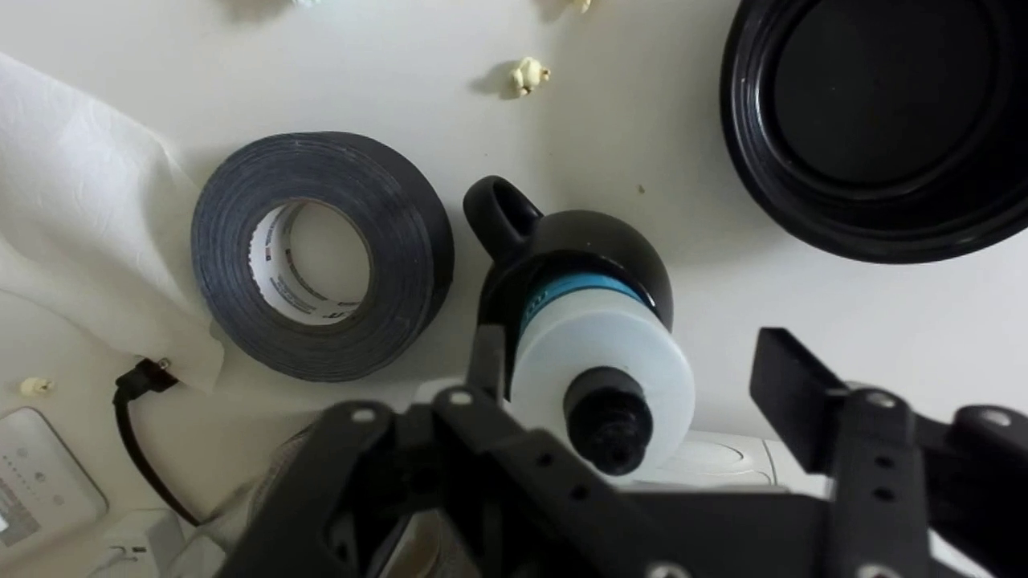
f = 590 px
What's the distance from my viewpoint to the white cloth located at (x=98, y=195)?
38.5 cm.
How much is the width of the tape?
16.0 cm.
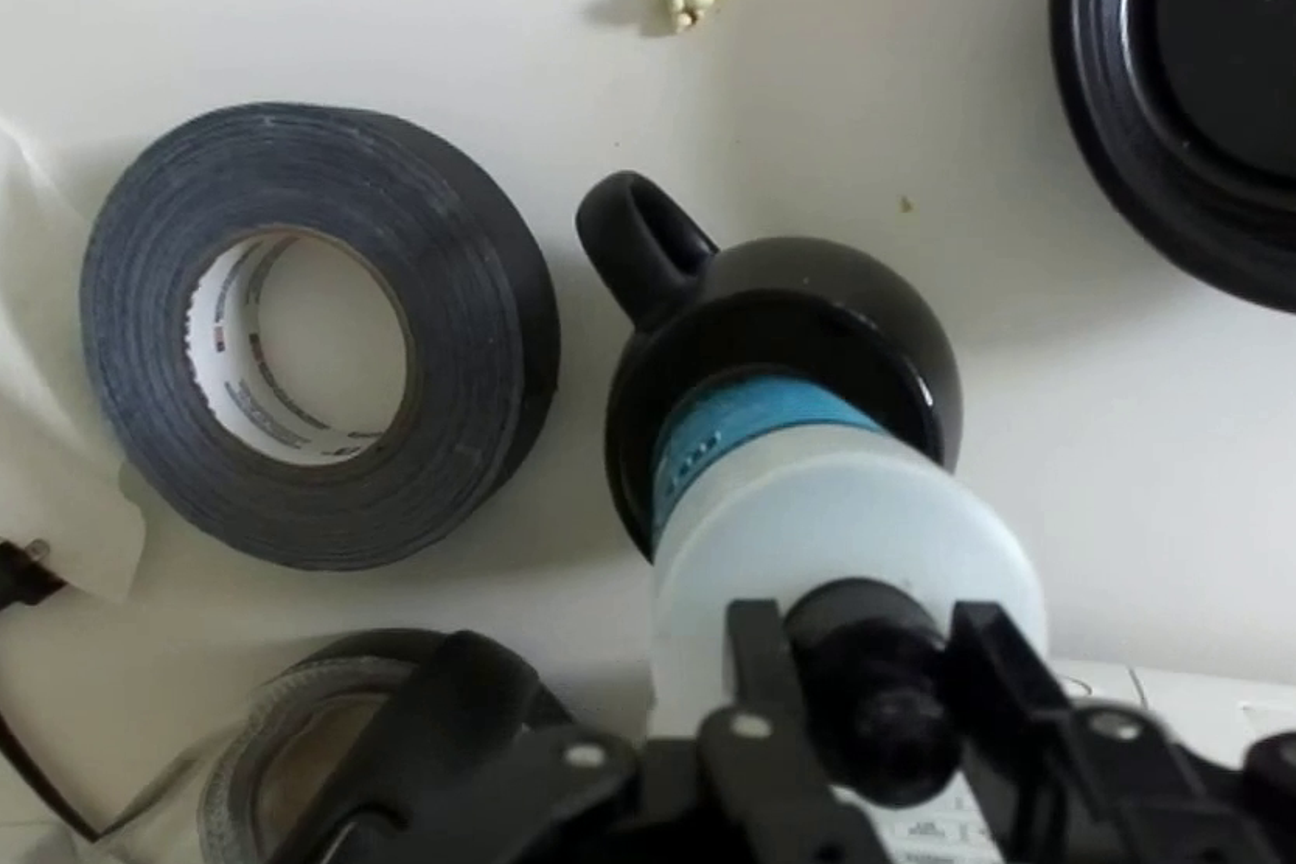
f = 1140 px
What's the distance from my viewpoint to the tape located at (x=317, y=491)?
38.9 cm.
